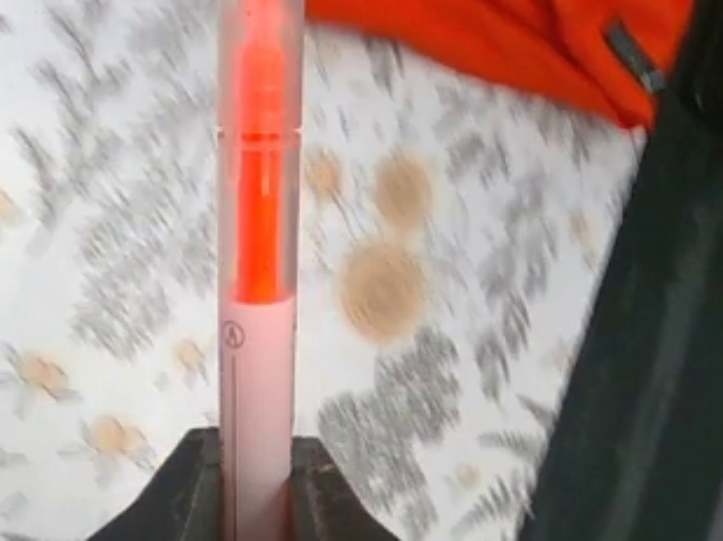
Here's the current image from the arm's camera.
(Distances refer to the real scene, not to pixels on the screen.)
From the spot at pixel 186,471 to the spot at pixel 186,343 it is 0.23 m.
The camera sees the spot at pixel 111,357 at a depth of 0.33 m.
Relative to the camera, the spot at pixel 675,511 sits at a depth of 0.47 m.
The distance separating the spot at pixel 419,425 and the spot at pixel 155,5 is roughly 0.20 m.
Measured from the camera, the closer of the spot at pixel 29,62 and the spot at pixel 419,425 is the spot at pixel 29,62.
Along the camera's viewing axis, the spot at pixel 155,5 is 0.34 m out.
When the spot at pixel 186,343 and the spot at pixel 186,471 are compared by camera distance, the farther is the spot at pixel 186,343.
